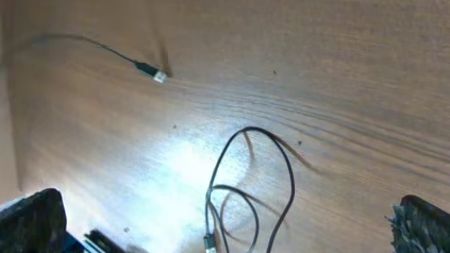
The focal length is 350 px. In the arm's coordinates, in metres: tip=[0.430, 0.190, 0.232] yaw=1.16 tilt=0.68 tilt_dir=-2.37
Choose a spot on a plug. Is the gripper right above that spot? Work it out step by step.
Plug: pixel (209, 239)
Going straight down, the gripper lands at: (410, 85)
Offset right in the picture ≈ -0.222 m
Offset up in the picture ≈ -0.237 m
Picture right, in the arm's axes = (cos(yaw), sin(yaw)) = (cos(1.16), sin(1.16)) = (0.399, 0.917)
Picture up, in the arm's axes = (-sin(yaw), cos(yaw)) = (-0.917, 0.399)
Move = offset right × picture right + offset up × picture up = -0.222 × (0.399, 0.917) + (-0.237) × (-0.917, 0.399) = (0.129, -0.298) m
Goal = tip + move = (0.430, 0.190) + (0.129, -0.298) = (0.559, -0.108) m
Distance to move = √(0.129² + (-0.298)²) = 0.325 m
Lined up (within 0.02 m)? 0.325 ≥ 0.02, so no
